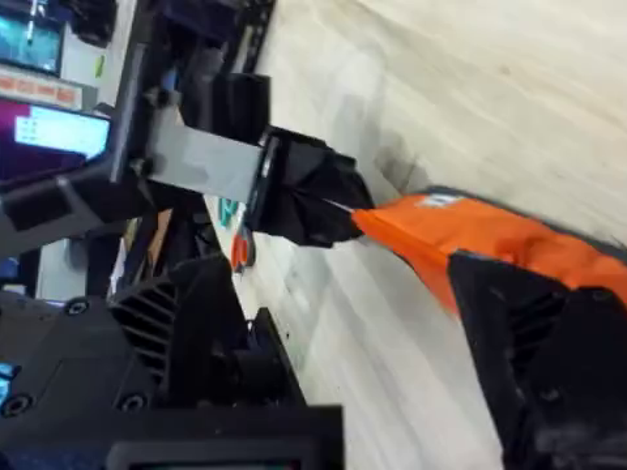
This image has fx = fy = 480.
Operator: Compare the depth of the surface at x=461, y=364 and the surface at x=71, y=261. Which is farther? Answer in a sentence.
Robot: I'd go with the surface at x=71, y=261.
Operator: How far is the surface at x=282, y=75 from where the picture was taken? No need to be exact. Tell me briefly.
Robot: 77 cm.
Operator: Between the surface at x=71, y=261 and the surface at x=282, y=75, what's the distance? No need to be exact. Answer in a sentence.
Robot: They're about 286 cm apart.
